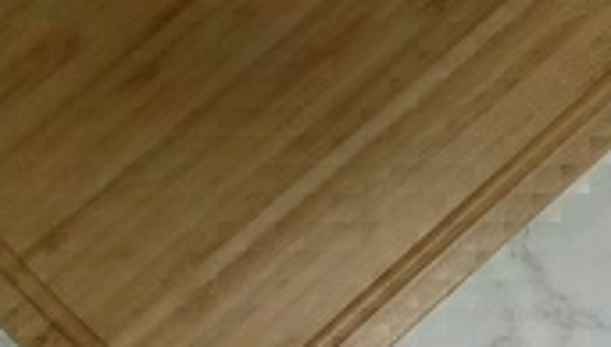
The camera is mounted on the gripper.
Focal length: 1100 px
**Compute the depth of the spot at pixel (198,23) in camera coordinates.**
In this image, the depth of the spot at pixel (198,23) is roughly 475 mm.

**Locate the cutting board with one point.**
(241,148)

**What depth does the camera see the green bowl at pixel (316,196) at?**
No green bowl in view, so I can't say.

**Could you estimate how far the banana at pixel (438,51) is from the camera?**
No banana in view, so I can't say.

